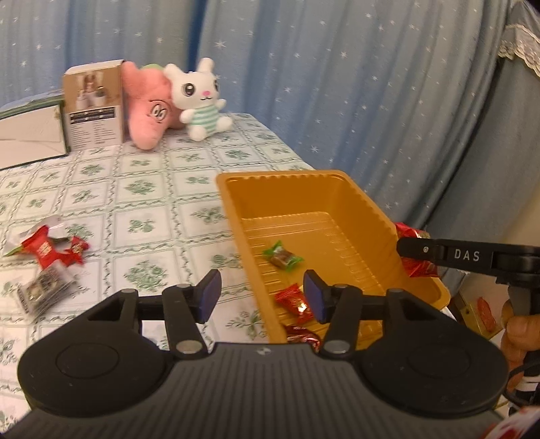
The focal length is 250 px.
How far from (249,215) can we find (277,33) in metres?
0.628

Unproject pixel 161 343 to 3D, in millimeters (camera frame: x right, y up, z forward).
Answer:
(-98, -125, 205)

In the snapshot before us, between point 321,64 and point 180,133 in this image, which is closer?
point 180,133

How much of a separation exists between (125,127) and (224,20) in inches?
15.61

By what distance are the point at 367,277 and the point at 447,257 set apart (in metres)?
0.188

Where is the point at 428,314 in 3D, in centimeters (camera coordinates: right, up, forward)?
(5.8, -3.5, 6.9)

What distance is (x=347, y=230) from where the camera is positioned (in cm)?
36.9

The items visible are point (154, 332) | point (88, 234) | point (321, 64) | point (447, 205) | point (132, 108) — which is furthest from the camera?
point (447, 205)

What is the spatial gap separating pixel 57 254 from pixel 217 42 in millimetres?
643

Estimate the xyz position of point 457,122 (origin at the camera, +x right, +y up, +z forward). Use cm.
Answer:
(85.4, 40.0, 81.2)

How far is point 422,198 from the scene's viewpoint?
1.084 m

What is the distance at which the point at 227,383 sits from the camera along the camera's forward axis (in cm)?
4.7

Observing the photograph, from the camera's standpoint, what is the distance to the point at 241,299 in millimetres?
264

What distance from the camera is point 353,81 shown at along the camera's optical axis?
2.422 ft

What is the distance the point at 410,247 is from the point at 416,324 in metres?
0.153

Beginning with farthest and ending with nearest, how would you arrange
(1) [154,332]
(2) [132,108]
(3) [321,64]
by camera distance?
1. (3) [321,64]
2. (2) [132,108]
3. (1) [154,332]

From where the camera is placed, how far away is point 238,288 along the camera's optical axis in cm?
27.4

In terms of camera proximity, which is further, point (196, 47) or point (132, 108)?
point (196, 47)

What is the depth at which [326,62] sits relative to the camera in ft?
2.340

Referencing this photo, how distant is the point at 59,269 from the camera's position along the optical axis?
0.701ft

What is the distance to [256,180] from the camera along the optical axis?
1.130 ft

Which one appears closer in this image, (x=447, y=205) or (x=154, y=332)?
(x=154, y=332)

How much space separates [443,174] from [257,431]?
50.46 inches
